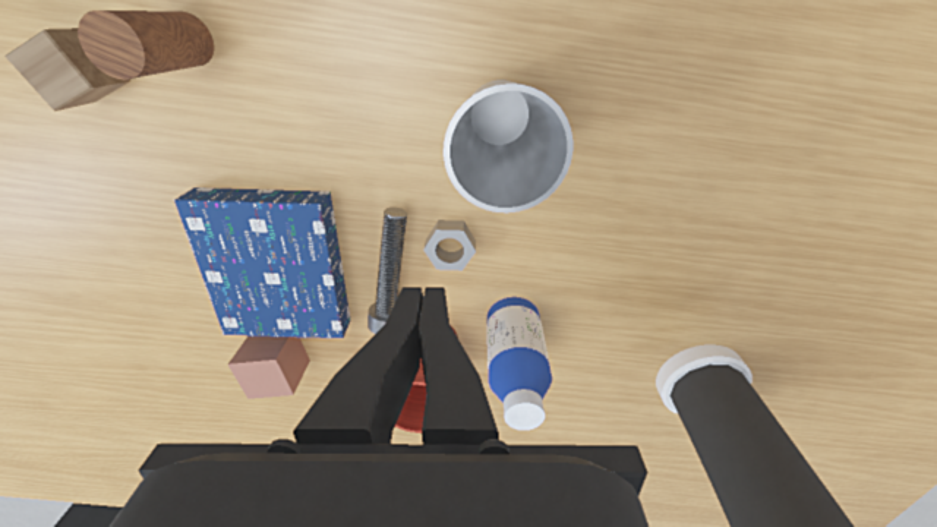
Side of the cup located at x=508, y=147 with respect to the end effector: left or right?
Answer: Right.
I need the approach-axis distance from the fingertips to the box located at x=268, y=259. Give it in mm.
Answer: Approximately 204 millimetres.
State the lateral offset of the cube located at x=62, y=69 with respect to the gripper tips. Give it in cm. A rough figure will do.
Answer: Left by 25 centimetres.
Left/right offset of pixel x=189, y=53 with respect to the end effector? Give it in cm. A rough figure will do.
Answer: Left by 17 centimetres.
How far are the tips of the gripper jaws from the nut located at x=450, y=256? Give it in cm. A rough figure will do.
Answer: Approximately 25 centimetres.
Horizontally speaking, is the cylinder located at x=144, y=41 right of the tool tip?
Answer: No.
